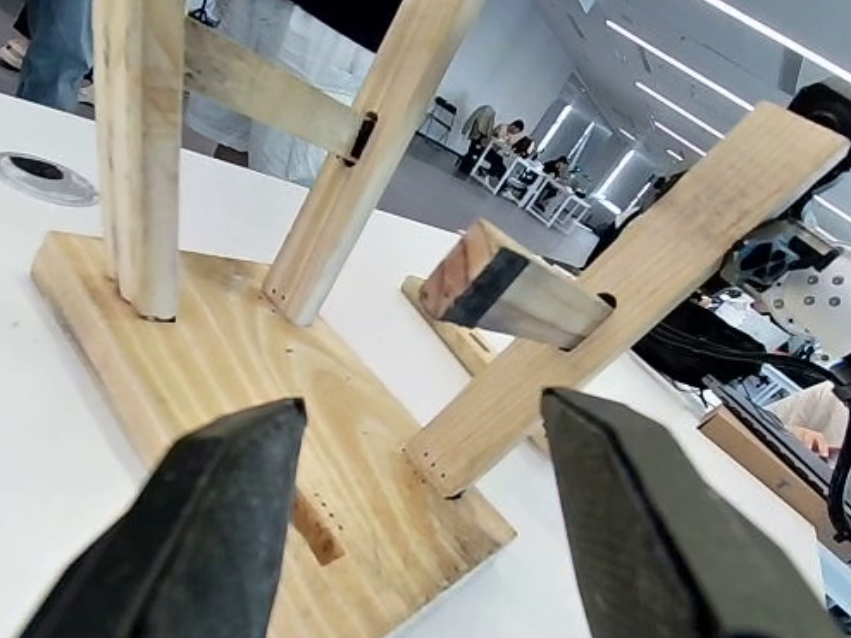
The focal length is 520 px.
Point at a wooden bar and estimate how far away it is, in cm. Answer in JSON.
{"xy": [772, 157], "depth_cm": 21.1}
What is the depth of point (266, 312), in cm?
30.1
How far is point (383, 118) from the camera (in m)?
0.267
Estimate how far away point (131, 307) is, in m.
0.236
